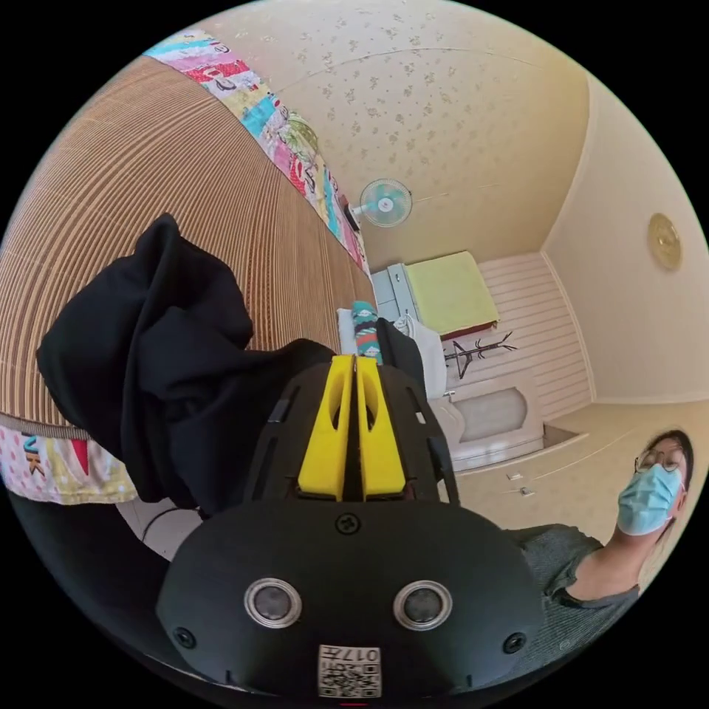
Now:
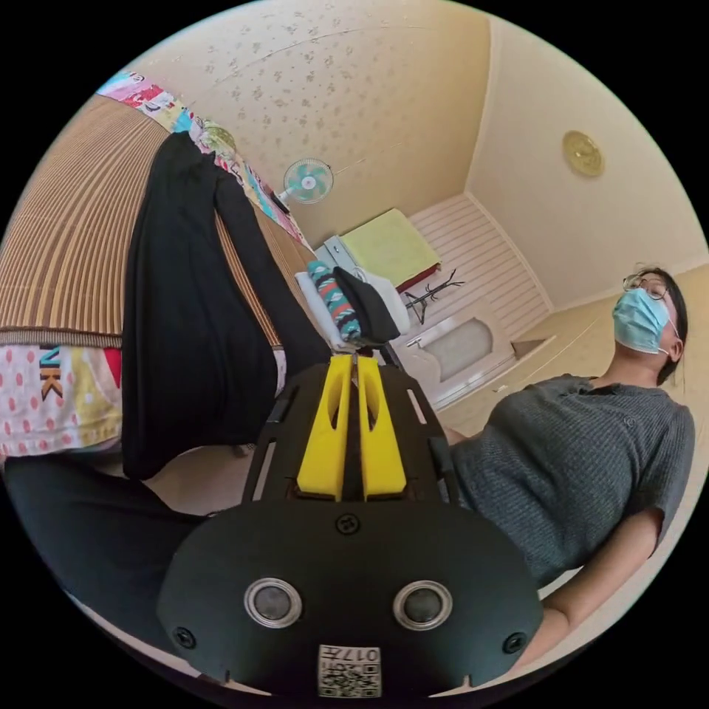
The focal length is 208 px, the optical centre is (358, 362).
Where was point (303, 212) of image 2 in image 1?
[373, 233]
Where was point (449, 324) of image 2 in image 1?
[487, 386]
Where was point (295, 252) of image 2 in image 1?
[348, 280]
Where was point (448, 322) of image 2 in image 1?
[487, 384]
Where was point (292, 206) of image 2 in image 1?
[364, 224]
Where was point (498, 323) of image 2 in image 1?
[536, 399]
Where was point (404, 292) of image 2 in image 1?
[452, 340]
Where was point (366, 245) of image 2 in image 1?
[429, 282]
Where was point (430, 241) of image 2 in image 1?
[493, 294]
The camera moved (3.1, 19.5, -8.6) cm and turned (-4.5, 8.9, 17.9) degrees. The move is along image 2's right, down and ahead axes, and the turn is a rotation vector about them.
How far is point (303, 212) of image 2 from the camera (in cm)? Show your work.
Match in image 1: (373, 233)
Lens distortion: too large to triangulate
Depth ≈ 212.5 cm
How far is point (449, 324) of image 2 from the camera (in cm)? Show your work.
Match in image 1: (487, 386)
Lens distortion: too large to triangulate
Depth ≈ 303.4 cm
